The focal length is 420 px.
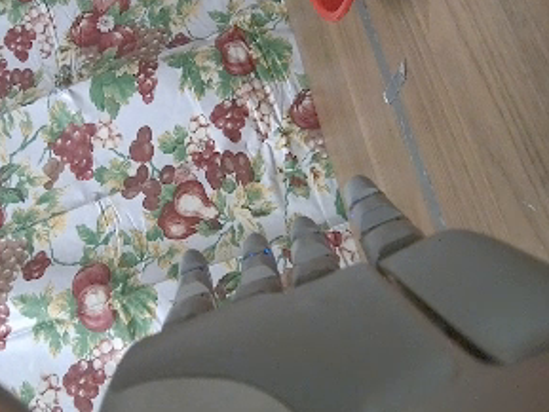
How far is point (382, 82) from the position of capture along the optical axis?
400 millimetres

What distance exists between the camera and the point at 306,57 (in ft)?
2.13

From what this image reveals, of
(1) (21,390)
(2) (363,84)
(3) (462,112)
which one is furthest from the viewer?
(1) (21,390)

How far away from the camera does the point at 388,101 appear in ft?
1.31

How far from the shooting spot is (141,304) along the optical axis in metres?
0.56

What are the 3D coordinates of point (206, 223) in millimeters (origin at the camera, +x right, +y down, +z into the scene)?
(-108, 23, 634)

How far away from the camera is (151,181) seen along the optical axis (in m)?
0.64

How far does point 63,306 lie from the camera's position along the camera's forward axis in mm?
556

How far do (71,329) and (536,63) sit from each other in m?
0.57

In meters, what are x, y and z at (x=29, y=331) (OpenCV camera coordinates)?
(-0.353, 0.168, 0.555)

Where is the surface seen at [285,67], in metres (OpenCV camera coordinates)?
(0.011, -0.204, 0.685)

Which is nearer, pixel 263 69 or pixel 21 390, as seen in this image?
pixel 21 390

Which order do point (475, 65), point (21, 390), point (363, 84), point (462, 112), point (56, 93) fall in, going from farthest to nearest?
point (56, 93) → point (21, 390) → point (363, 84) → point (462, 112) → point (475, 65)

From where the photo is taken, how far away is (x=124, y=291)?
0.57m

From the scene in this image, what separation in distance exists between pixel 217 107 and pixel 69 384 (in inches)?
17.14

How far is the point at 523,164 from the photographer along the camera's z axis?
0.828 feet

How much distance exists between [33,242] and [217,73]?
38.3cm

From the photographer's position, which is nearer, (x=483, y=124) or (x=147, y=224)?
(x=483, y=124)

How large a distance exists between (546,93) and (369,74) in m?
0.22

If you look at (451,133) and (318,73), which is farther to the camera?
(318,73)

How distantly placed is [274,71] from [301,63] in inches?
1.71

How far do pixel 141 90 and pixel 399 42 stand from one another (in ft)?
1.45

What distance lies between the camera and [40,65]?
0.69 meters
